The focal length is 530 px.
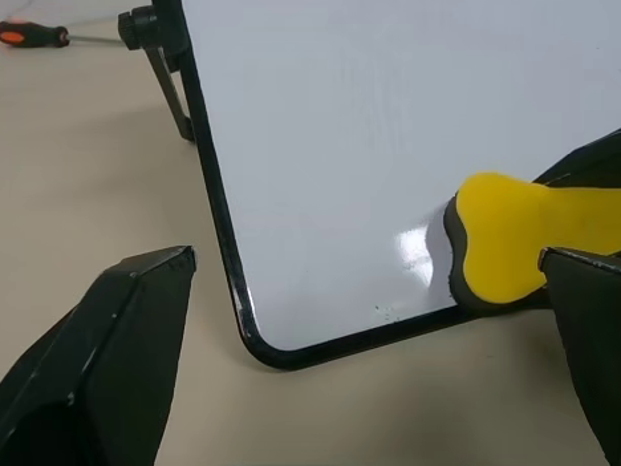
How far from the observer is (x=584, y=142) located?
0.560 ft

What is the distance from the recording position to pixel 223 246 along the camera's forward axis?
6.14 inches

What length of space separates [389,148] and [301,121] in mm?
29

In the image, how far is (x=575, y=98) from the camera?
17.4 cm

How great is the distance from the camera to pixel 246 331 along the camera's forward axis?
149 mm

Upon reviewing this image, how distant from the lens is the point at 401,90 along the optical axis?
172 millimetres

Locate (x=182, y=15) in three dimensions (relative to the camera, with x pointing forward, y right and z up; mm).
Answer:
(173, -42, 72)

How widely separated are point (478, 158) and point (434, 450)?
8.9 centimetres

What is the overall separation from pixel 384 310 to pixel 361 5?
0.345 feet

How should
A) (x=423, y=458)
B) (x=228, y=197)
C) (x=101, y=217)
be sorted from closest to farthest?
(x=423, y=458) < (x=228, y=197) < (x=101, y=217)

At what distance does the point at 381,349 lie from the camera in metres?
0.154

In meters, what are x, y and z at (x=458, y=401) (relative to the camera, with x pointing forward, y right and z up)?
(0.143, 0.040, -0.046)

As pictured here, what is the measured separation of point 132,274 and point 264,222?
0.265ft

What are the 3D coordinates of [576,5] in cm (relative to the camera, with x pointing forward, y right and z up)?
(18.5, 9.7, 8.3)

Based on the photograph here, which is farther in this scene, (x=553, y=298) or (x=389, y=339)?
(x=389, y=339)

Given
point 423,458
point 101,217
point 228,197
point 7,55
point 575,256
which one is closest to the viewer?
point 575,256

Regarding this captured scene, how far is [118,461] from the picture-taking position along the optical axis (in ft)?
0.226

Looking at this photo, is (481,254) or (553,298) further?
(481,254)

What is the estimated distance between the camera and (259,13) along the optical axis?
0.582ft

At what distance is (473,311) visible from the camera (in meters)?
0.151

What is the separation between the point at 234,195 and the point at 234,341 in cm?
4.5

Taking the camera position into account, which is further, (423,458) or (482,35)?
(482,35)

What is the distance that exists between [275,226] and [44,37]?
14.45 inches
